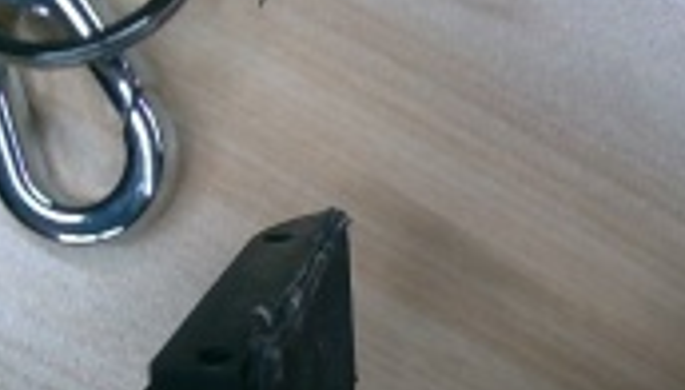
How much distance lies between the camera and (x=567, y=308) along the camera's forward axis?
0.113 meters

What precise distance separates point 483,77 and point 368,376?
43mm

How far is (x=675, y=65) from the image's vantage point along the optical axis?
0.372 feet

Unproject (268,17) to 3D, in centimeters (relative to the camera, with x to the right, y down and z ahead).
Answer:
(-0.9, -2.4, 12.1)

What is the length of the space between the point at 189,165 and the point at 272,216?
0.013 meters

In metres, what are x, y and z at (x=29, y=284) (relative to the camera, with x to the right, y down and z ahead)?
(-0.041, 0.012, 0.124)

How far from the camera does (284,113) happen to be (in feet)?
0.395

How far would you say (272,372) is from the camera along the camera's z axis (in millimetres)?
72

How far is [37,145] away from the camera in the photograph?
0.408ft

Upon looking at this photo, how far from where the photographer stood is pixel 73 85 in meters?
0.124

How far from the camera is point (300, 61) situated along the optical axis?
12.0 centimetres

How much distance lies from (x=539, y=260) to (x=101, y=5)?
0.067m

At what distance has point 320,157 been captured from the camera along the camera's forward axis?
0.392ft

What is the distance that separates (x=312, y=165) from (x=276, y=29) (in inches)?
0.74
